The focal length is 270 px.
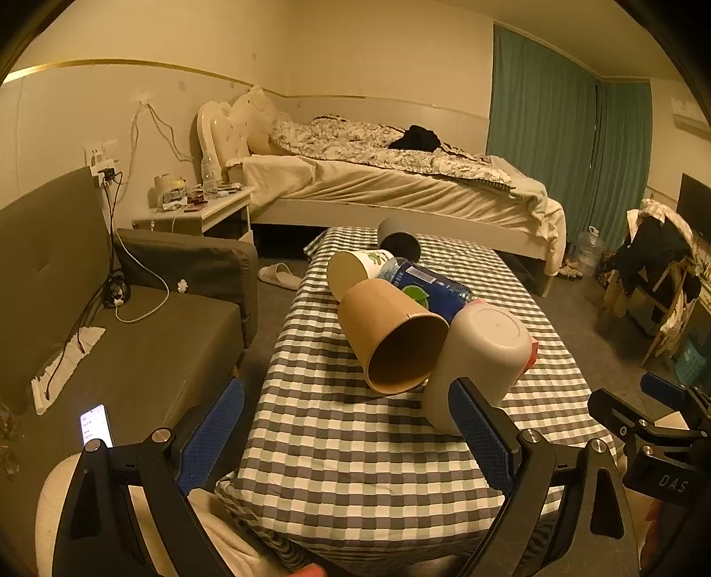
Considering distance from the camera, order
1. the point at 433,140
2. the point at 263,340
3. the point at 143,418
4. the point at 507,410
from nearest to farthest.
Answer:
the point at 507,410 → the point at 143,418 → the point at 263,340 → the point at 433,140

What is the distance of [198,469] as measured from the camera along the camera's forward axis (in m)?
0.064

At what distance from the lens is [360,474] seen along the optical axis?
18.0 cm

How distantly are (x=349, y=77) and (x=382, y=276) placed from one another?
9.224ft

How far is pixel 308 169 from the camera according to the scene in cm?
125.7

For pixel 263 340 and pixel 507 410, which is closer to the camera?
pixel 507 410

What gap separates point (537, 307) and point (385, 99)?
2.689m

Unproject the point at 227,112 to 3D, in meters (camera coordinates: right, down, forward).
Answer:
(-0.697, -1.136, 1.213)

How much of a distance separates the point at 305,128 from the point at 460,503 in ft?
6.054

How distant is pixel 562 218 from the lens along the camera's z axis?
1.162 meters

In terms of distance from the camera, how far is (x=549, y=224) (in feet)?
3.919

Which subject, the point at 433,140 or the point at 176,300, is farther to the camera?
the point at 433,140

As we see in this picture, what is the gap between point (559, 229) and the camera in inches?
46.68

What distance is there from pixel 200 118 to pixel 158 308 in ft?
3.447

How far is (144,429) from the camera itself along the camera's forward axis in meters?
0.363

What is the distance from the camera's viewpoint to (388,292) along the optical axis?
255 mm

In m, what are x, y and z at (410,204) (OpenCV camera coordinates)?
(0.324, -0.493, 1.270)
